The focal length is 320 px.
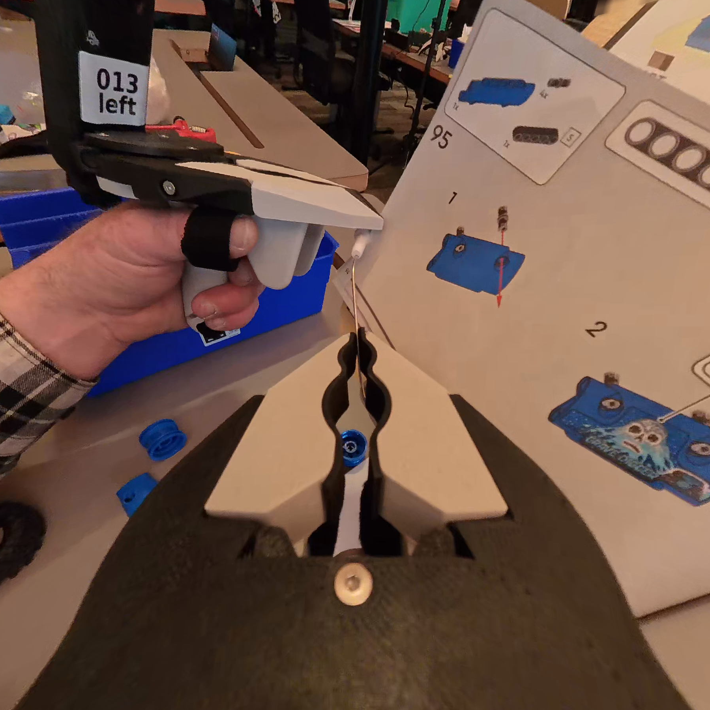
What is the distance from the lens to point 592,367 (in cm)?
10.3

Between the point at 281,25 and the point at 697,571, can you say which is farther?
the point at 281,25

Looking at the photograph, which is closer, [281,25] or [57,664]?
[57,664]

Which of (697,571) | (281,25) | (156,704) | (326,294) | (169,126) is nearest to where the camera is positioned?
(156,704)

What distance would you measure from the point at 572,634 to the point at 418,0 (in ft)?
10.309

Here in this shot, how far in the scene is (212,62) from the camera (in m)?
1.039

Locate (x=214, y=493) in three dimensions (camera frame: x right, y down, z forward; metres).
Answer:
(-0.030, 0.029, 0.066)

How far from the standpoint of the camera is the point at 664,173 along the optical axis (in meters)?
0.094

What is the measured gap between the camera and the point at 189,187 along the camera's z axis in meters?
0.148

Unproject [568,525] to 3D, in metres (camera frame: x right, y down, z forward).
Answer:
(0.041, 0.033, 0.060)

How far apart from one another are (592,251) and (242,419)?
12.1 centimetres

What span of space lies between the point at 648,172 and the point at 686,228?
21 mm

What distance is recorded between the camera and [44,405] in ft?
0.665

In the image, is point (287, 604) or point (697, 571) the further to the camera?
point (697, 571)

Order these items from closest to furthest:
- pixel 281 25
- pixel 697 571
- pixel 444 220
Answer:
pixel 697 571 → pixel 444 220 → pixel 281 25

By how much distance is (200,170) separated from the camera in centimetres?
15.1

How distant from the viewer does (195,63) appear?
3.500ft

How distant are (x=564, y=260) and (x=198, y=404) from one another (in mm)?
324

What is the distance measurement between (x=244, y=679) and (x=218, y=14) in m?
4.979

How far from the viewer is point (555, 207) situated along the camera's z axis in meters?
0.112

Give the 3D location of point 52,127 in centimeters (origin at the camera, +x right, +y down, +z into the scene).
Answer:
(-16.0, -12.0, 17.3)

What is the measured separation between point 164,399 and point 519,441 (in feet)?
1.066

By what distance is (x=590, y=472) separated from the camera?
10.2 centimetres
